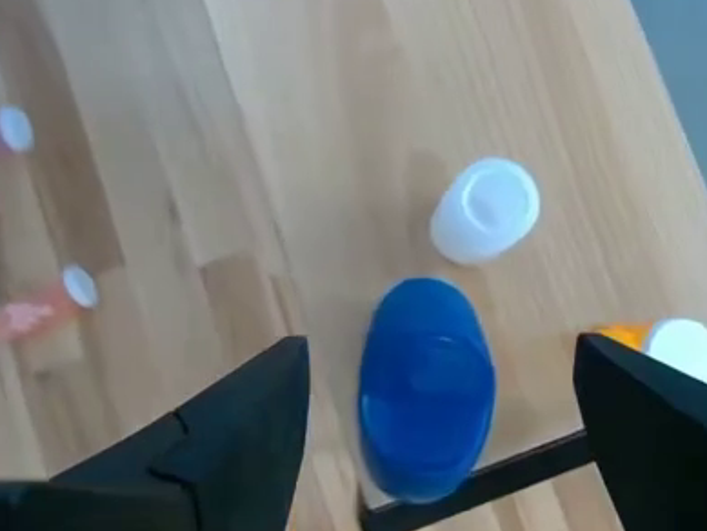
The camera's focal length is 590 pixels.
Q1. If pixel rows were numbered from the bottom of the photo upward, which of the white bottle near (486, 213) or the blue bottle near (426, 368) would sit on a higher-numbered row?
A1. the white bottle

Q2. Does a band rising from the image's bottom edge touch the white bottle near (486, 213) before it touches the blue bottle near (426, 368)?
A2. no

